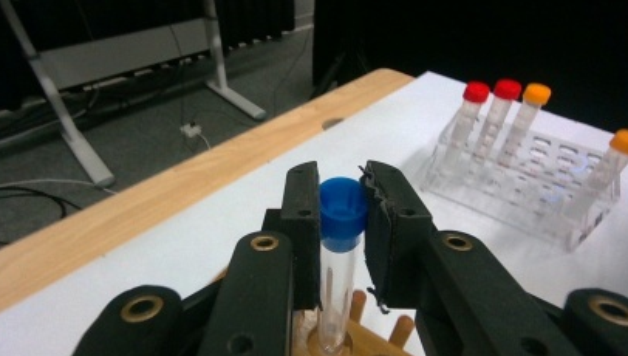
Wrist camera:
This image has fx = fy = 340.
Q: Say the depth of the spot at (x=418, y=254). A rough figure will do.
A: around 7 cm
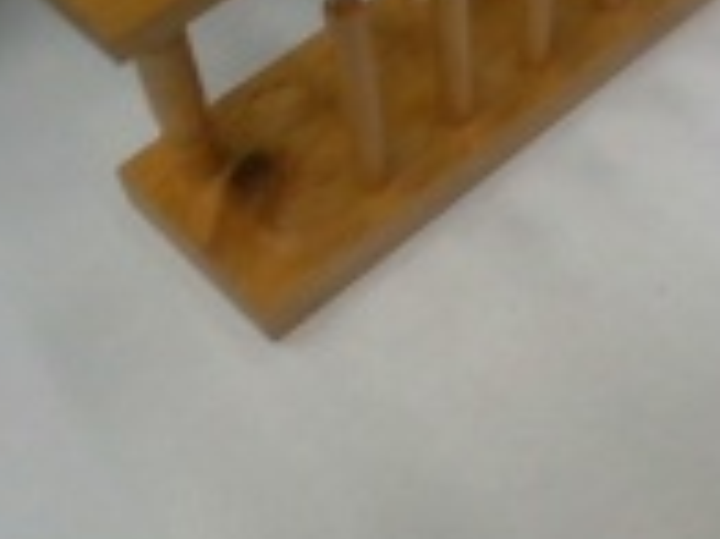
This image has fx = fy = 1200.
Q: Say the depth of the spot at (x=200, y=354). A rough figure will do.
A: around 30 cm
